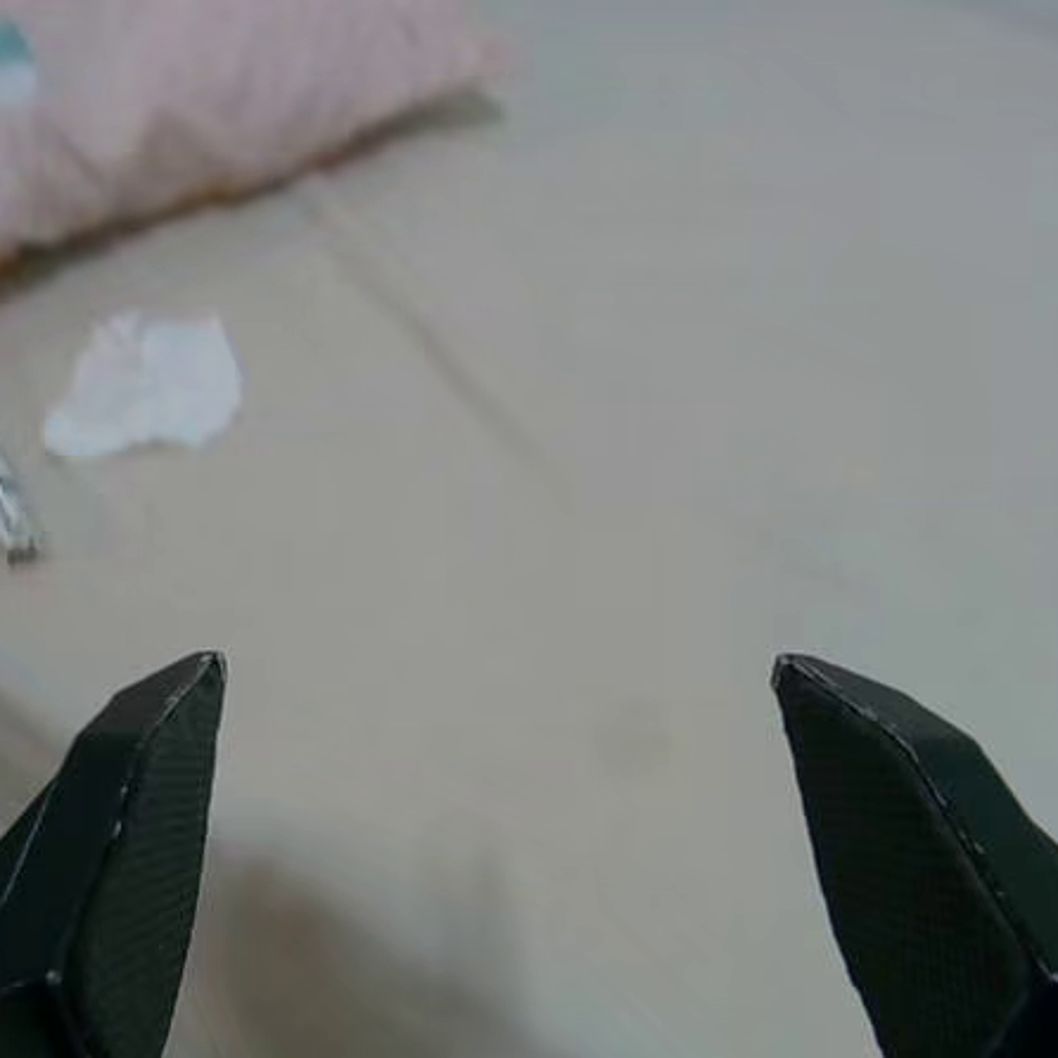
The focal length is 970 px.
Measured across, the white tissue comes to nine centimetres.
The camera sees the white tissue at a depth of fifty centimetres.
